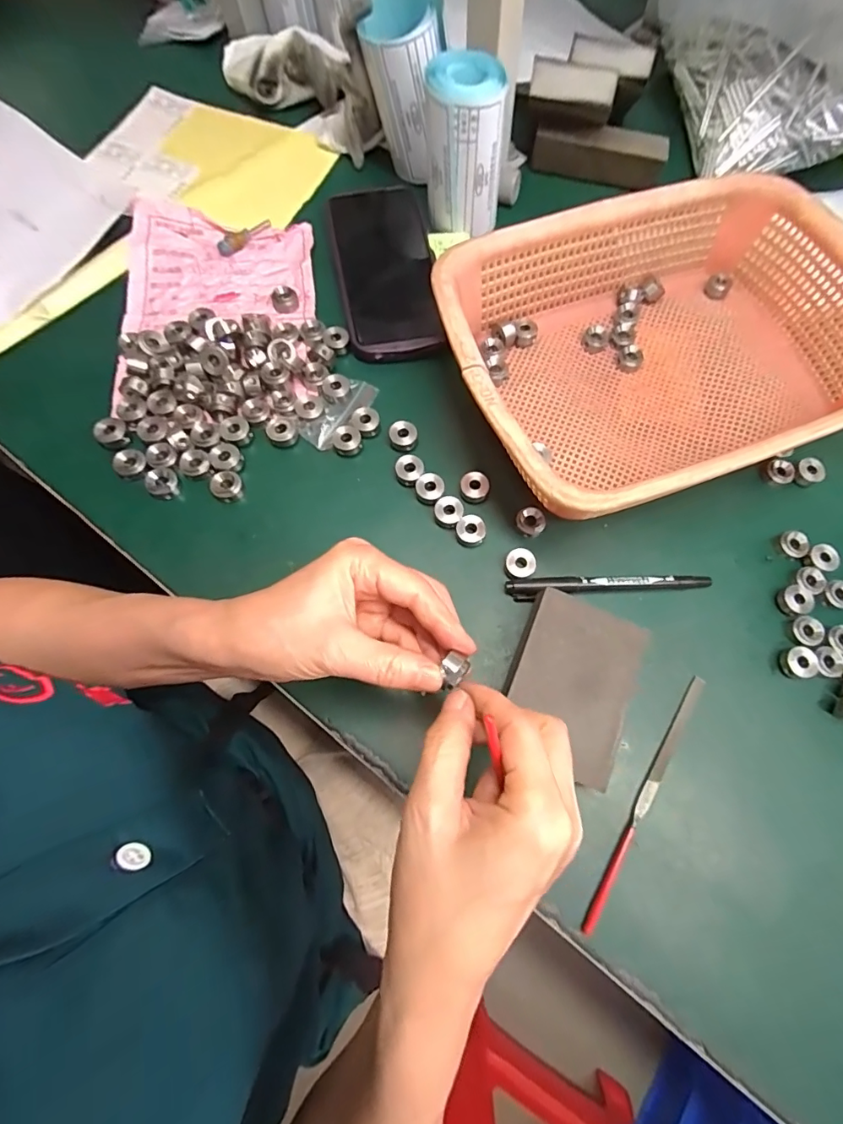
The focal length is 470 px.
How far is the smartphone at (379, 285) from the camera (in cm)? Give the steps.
Edge pixels: (372, 191), (399, 360)
Physical size across the line of sight ≈ 13.8 cm
Size in pixels = sqrt((399 - 372)^2 + (360 - 191)^2) = 171 px
Distance = focal length * physical size / size in pixels = 470 * 13.8 / 171 = 37.9 cm
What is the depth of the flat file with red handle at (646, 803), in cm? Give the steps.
Edge pixels: (700, 678), (582, 933)
Physical size across the line of sight ≈ 16.4 cm
Size in pixels = sqrt((700 - 582)^2 + (933 - 678)^2) = 281 px
Distance = focal length * physical size / size in pixels = 470 * 16.4 / 281 = 27.4 cm
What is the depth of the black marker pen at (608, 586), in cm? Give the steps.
Edge pixels: (504, 591), (707, 577)
Physical size across the line of sight ≈ 13.6 cm
Size in pixels = sqrt((707 - 504)^2 + (591 - 577)^2) = 203 px
Distance = focal length * physical size / size in pixels = 470 * 13.6 / 203 = 31.5 cm
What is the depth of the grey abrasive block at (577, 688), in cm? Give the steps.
Edge pixels: (628, 621), (578, 784)
Physical size across the line of sight ≈ 10.1 cm
Size in pixels = sqrt((628 - 578)^2 + (784 - 621)^2) = 170 px
Distance = focal length * physical size / size in pixels = 470 * 10.1 / 170 = 27.9 cm
